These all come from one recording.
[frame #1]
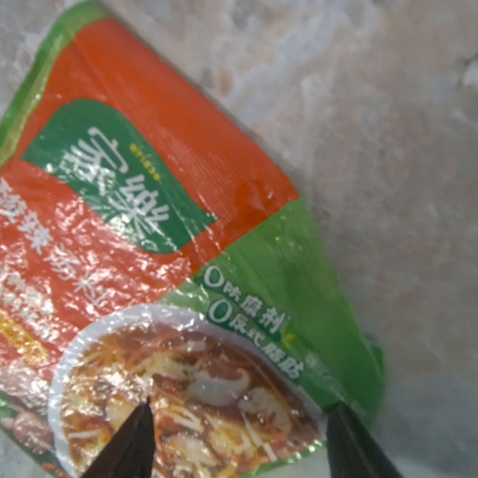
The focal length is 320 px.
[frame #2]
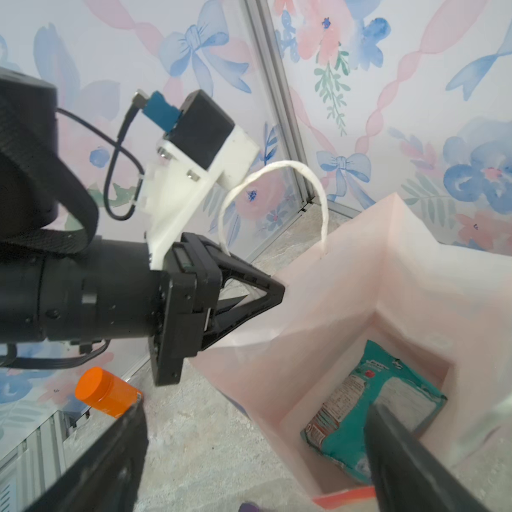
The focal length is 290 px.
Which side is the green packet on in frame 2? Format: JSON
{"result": "right"}
